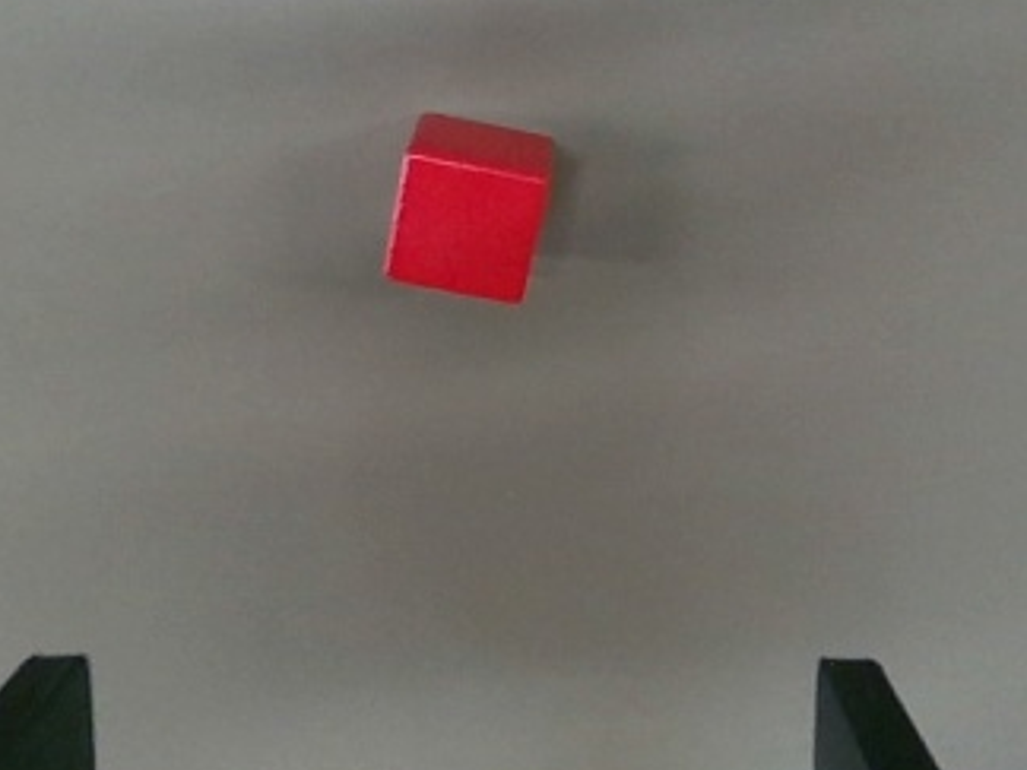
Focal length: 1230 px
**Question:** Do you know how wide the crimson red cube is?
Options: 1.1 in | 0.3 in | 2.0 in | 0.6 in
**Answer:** 2.0 in

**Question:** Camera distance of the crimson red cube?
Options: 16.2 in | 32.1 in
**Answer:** 16.2 in

